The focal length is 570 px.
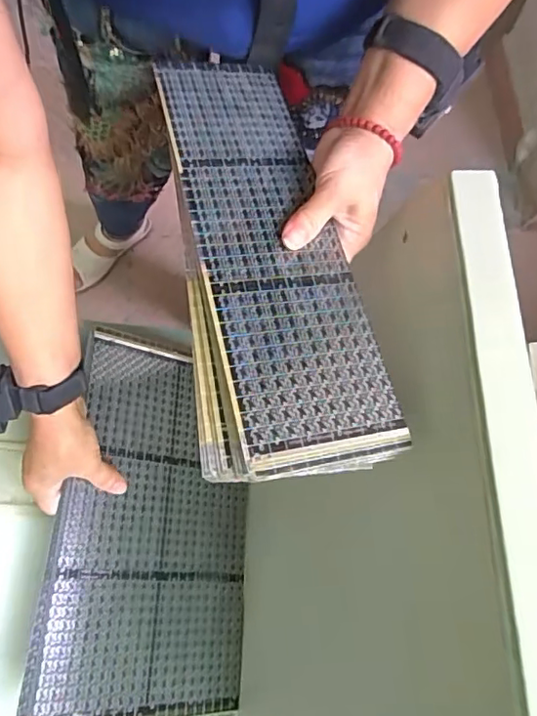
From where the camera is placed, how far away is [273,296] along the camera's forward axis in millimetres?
377

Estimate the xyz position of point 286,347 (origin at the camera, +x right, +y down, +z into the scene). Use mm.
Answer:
(11, -9, 362)

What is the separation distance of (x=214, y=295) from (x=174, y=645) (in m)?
0.370

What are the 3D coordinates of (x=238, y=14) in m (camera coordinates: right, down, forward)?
(-0.023, -0.255, 0.402)

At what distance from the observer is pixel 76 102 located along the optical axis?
510mm

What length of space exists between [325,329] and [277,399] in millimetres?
60

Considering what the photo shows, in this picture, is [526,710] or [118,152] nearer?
[526,710]

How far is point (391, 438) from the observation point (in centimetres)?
35.5

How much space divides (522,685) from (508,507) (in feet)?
0.265

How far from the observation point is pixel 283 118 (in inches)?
17.91

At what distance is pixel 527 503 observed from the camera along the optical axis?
12.12 inches

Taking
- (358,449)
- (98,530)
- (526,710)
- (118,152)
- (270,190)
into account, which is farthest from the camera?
(118,152)

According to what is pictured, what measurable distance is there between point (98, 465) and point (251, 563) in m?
0.204

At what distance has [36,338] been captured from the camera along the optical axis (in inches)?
16.89

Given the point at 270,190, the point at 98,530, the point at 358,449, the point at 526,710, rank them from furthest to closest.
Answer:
the point at 98,530
the point at 270,190
the point at 358,449
the point at 526,710

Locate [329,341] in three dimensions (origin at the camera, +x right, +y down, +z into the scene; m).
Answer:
(0.039, -0.013, 0.371)

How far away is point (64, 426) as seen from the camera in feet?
1.578

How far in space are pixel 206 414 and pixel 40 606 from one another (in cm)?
27.9

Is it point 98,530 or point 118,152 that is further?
point 118,152

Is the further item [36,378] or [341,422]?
[36,378]

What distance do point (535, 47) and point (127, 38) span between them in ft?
3.602

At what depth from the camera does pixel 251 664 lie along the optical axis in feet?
1.895

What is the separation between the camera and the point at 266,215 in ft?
1.327
